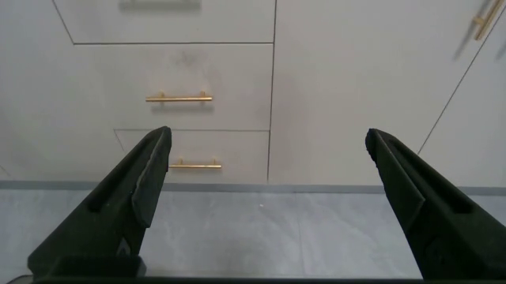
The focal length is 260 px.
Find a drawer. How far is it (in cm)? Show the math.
Position in the image: (111, 20)
Endpoints: (63, 21), (273, 21)
Span in pixels = 273 - 63 = 210 px
True span ≈ 40.8 cm
Depth = focal length · true span / span in pixels = 260 · 40.8 / 210 = 50.5 cm
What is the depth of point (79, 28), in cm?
50.9
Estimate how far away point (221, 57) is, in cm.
54.8
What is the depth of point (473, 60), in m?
0.544
